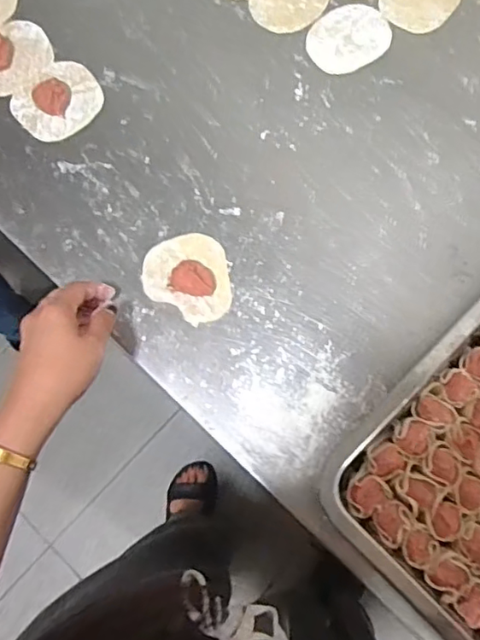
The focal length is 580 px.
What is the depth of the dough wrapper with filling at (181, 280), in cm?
53.4
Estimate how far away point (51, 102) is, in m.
0.575
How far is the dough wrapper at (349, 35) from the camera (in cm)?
59.9
